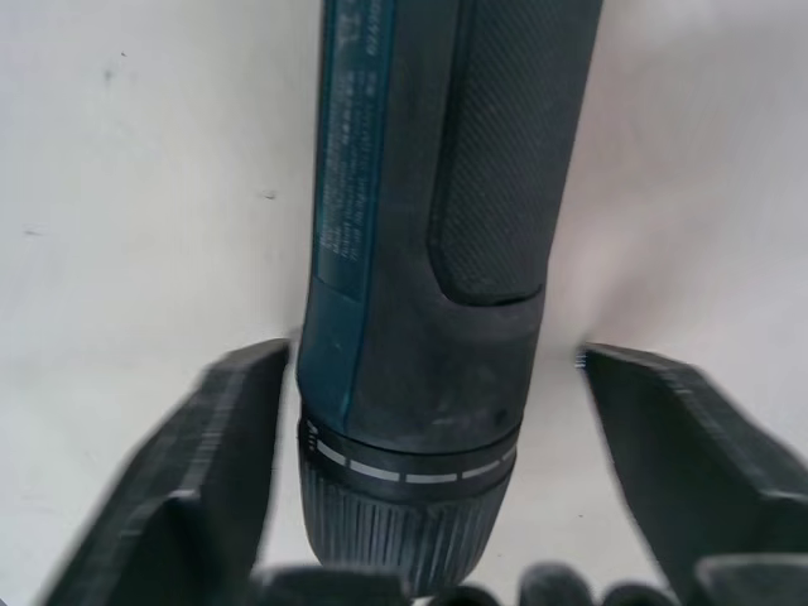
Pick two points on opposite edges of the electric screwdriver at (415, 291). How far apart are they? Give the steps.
Actual span ≈ 3.6 cm
Opposite edges: (310, 284), (543, 300)
Apparent span = √((543 − 310)² + (300 − 284)²) = 234 px
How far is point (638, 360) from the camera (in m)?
0.084
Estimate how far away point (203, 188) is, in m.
0.086
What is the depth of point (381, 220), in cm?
6.6
